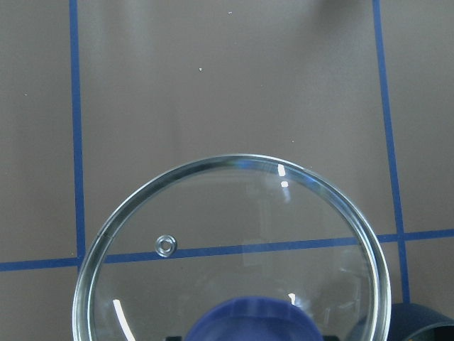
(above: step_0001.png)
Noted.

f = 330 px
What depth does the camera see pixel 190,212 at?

The camera sees pixel 190,212 at a depth of 16 inches.

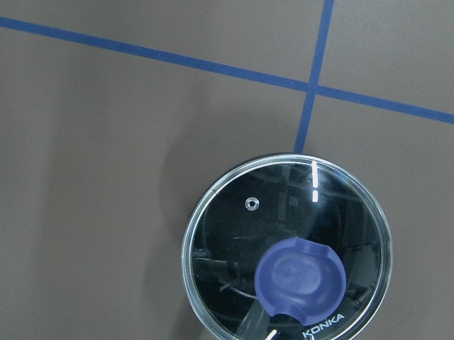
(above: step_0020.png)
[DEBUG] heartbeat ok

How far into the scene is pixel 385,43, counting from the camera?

The camera is separated from pixel 385,43 by 14 inches.

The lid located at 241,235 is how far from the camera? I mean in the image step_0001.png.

In camera coordinates, the lid located at 241,235 has a depth of 16 inches.

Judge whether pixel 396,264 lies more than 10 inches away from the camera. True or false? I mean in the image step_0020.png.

true

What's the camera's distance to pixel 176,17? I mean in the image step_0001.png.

The depth at pixel 176,17 is 17 inches.

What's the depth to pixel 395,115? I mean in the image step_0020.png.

The estimated depth of pixel 395,115 from the camera is 14 inches.

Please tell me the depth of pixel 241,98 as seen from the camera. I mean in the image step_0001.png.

Pixel 241,98 has a depth from the camera of 17 inches.

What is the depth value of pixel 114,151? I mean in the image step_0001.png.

The distance between the lens and pixel 114,151 is 16 inches.

